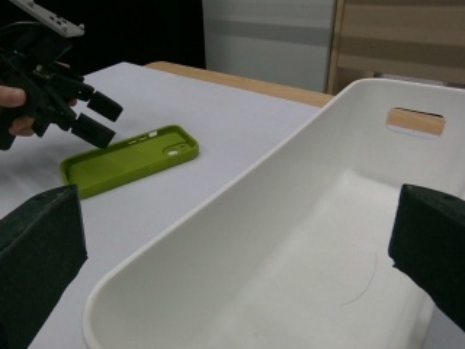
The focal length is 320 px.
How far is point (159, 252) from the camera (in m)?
0.139
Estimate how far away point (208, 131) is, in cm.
41.4
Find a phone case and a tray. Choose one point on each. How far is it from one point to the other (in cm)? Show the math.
Phone case: at (99, 170), depth: about 35.6 cm
Tray: at (266, 274), depth: about 22.5 cm
Difference in the image plane: about 18.0 cm
Depth difference = 35.6 - 22.5 = 13.1 cm
Total distance = sqrt(difference in the image plane^2 + depth difference^2) = sqrt(18.0^2 + 13.1^2) = 22.3 cm
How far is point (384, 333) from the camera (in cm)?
18.4
